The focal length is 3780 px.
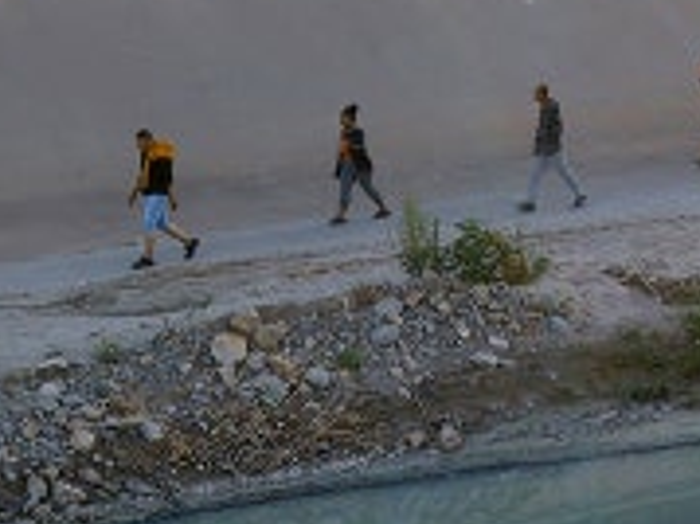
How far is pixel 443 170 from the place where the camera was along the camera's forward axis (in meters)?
32.6

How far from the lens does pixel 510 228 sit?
2968cm

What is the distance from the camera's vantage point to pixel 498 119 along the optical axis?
3341 cm

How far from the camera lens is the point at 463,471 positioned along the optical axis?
25.2 metres

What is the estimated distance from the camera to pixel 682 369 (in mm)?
26359

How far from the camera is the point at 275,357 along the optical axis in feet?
84.5

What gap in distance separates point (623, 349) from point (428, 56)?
25.9ft

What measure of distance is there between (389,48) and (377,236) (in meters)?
4.39

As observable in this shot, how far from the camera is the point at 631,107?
111 feet

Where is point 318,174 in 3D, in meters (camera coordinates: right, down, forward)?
(-0.27, -0.75, 32.27)

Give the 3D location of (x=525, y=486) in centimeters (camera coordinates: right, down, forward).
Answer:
(116, 148, 2488)

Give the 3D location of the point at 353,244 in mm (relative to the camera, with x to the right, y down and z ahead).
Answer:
(31, -137, 29422)

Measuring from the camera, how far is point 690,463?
25.2 m

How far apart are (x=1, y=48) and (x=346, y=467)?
8.91m

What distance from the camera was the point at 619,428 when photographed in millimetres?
25788

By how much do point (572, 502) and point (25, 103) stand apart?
9.50 metres
